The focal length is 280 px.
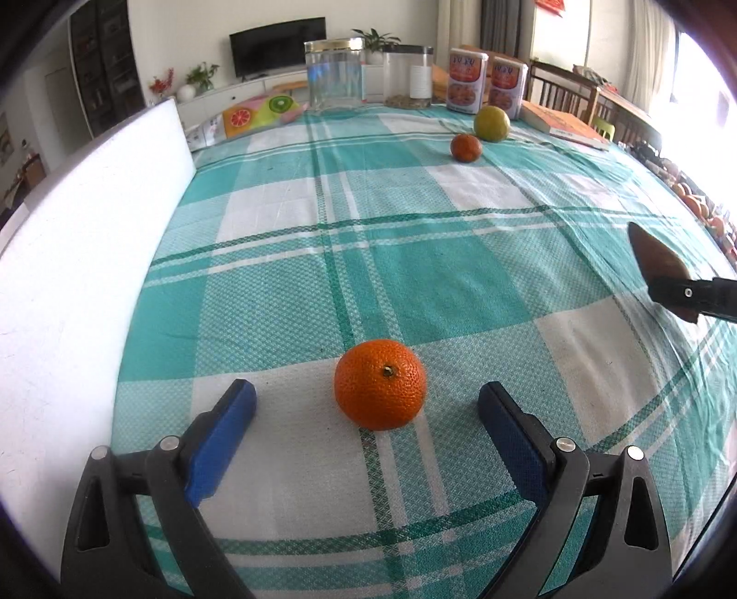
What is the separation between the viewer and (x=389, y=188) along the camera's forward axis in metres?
0.211

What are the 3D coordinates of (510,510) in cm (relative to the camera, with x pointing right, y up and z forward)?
(5.8, -8.1, 8.0)

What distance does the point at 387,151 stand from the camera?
259mm

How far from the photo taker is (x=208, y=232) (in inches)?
7.29

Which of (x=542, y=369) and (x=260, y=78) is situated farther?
(x=260, y=78)

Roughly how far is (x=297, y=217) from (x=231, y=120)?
266 millimetres

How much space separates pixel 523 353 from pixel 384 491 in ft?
0.295

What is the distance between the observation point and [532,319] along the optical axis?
134 mm

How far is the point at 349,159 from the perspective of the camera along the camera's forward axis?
0.248 meters

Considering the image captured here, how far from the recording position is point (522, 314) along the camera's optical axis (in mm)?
136

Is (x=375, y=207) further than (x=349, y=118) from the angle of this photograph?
No

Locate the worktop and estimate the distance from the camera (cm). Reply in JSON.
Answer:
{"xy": [460, 276], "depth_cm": 15.2}

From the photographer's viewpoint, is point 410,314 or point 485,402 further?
point 410,314

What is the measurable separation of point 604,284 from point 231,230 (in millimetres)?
270

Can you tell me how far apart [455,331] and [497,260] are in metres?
0.062

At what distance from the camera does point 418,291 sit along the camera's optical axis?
0.481 feet

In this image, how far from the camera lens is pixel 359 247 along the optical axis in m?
0.169

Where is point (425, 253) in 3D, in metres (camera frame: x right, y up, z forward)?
(0.036, 0.030, 0.164)
